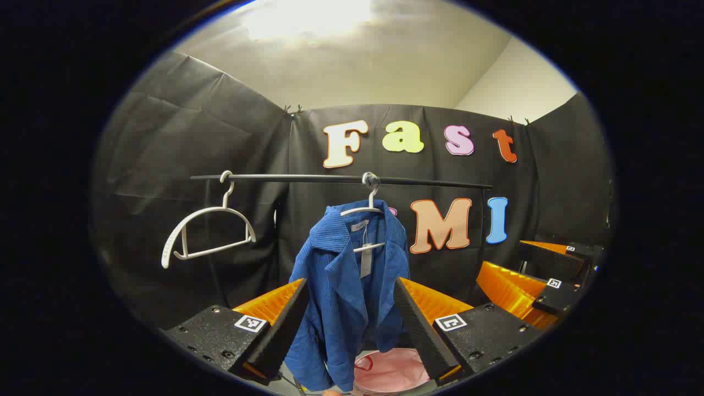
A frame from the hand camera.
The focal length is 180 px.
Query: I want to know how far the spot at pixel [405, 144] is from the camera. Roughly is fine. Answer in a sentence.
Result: The spot at pixel [405, 144] sits about 85 centimetres away.
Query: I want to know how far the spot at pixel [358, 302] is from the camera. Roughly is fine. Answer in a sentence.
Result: The spot at pixel [358, 302] sits about 26 centimetres away.
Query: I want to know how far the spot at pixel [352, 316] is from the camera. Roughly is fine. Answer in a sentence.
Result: The spot at pixel [352, 316] sits about 26 centimetres away.
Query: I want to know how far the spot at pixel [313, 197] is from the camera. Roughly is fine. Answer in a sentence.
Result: The spot at pixel [313, 197] sits about 93 centimetres away.
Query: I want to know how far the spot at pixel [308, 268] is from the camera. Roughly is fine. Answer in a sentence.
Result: The spot at pixel [308, 268] sits about 23 centimetres away.
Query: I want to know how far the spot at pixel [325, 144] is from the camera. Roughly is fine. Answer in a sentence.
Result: The spot at pixel [325, 144] sits about 95 centimetres away.
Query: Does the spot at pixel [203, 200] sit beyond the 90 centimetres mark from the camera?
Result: No
